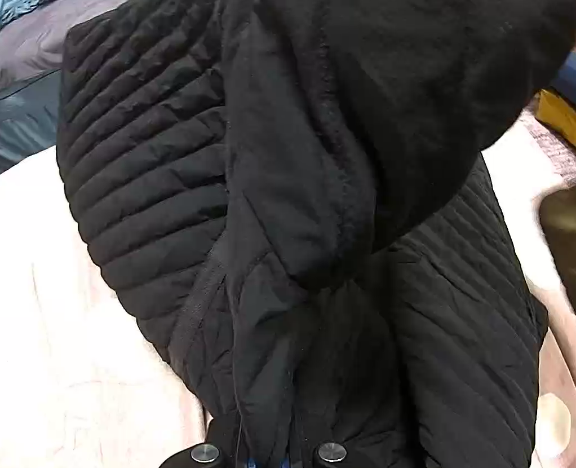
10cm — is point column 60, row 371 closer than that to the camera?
no
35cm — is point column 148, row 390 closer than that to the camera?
yes
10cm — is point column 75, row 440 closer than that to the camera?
no
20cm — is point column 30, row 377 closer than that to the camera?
no
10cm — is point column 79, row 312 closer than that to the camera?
no
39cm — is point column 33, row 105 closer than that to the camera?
no
